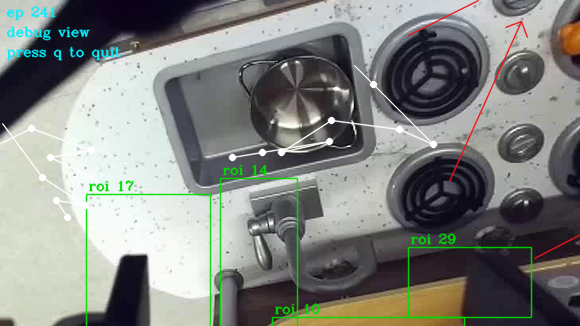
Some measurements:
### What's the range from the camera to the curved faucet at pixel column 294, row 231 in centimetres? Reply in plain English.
It's 74.0 cm away.

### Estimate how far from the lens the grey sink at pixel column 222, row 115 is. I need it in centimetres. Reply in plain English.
Around 78.9 cm.

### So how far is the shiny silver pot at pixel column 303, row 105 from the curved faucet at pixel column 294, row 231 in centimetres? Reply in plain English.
Looks like 16.1 cm.

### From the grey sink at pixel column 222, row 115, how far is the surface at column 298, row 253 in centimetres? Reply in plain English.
That's roughly 21.9 cm.

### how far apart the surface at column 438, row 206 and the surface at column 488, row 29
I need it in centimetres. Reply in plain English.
Around 23.2 cm, point to point.

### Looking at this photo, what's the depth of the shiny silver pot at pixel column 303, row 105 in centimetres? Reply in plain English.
The shiny silver pot at pixel column 303, row 105 sits about 76.1 cm away.

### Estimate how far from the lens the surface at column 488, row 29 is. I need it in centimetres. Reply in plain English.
71.9 cm or so.

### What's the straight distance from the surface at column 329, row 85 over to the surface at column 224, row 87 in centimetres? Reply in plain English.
It comes to 13.6 cm.

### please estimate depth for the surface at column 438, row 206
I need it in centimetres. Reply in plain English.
About 81.6 cm from the camera.

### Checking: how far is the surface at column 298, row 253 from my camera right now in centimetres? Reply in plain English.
Estimated at 70.0 cm.

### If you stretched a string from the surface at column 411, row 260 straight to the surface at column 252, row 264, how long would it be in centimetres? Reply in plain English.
Approximately 22.5 cm.

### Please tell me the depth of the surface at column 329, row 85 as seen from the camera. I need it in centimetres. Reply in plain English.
Its depth is about 75.2 cm.

